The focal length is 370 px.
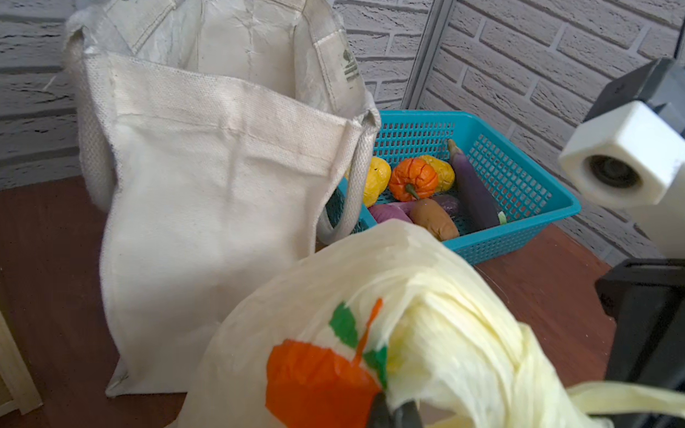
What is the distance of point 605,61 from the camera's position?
1.815 ft

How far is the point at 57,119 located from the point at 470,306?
525 millimetres

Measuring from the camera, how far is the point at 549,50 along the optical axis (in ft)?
2.018

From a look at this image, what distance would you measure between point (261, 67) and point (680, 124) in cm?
41.9

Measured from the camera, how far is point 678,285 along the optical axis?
0.451 feet

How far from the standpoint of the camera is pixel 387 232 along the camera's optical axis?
0.120 m

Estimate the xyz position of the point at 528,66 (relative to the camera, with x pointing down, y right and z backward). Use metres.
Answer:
(-0.262, 0.355, -0.651)

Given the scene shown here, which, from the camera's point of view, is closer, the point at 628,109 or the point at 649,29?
the point at 628,109

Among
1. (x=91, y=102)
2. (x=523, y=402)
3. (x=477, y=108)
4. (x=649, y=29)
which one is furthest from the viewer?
(x=477, y=108)

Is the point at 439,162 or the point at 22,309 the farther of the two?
the point at 439,162

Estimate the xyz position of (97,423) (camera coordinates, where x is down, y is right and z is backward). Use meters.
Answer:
(0.143, -0.177, -0.308)

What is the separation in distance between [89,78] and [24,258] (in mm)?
306

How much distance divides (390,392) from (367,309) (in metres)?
0.019

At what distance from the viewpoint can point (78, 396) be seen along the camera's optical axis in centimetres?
31.9

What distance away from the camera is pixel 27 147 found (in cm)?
46.2

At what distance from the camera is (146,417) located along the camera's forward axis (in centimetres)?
31.6

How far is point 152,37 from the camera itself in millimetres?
288

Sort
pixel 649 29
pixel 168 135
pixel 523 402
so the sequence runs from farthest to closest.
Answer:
pixel 649 29
pixel 168 135
pixel 523 402

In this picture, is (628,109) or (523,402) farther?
(628,109)

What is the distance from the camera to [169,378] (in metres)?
0.319

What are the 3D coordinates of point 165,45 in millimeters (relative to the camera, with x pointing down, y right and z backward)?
(-122, -134, -303)

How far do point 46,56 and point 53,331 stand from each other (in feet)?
0.865

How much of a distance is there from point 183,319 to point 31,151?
1.072 ft
